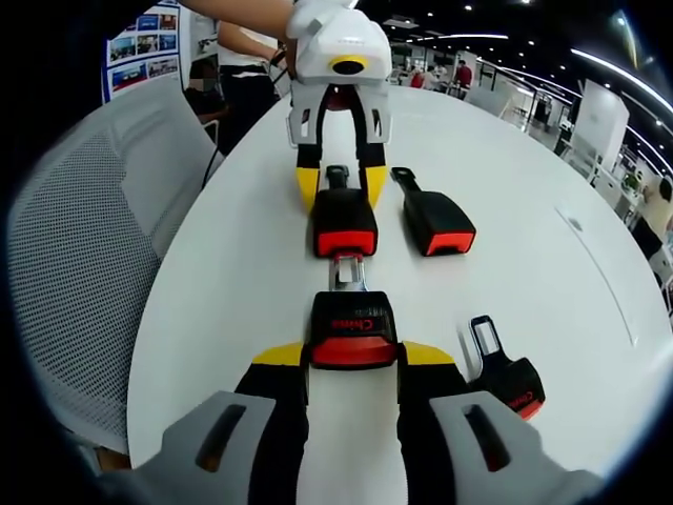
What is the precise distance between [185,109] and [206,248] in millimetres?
246

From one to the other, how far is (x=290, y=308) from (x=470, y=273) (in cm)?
15.5

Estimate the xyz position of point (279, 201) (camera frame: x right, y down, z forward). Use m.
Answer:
(-0.072, -0.053, 0.239)

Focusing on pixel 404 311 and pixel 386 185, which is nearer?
pixel 404 311

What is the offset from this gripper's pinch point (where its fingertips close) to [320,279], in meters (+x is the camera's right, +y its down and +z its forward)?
(-0.022, -0.038, 0.044)

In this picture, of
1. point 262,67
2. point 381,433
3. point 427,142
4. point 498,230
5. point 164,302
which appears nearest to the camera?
point 381,433

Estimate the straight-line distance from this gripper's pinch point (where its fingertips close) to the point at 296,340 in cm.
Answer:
3.6

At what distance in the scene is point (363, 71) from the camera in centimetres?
13.1

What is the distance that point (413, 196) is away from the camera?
0.672 ft

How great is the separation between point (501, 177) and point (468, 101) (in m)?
1.211

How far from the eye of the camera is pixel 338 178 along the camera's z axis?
25.9cm

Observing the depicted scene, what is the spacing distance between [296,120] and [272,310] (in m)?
0.161

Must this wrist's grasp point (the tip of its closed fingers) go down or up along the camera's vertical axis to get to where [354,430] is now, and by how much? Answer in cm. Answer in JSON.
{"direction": "down", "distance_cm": 4.2}

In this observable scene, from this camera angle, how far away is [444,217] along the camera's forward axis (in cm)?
17.8

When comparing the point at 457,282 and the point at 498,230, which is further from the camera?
the point at 498,230

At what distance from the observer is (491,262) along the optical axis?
186mm

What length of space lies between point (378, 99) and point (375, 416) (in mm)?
248

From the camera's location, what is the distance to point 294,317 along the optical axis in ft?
0.480

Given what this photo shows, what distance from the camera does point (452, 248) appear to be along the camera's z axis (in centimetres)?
17.9

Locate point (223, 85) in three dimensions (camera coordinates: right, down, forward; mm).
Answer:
(-596, -807, 761)

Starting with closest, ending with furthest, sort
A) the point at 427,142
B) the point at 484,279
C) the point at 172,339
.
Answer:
1. the point at 172,339
2. the point at 484,279
3. the point at 427,142

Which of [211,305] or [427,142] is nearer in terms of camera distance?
[211,305]

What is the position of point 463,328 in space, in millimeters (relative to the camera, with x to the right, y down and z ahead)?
(89, 60, 140)

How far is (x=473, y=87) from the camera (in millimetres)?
1007

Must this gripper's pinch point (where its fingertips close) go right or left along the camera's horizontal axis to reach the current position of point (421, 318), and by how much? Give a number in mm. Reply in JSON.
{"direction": "right", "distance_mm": 52}

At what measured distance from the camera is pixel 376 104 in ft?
0.577

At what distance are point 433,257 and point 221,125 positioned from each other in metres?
1.697
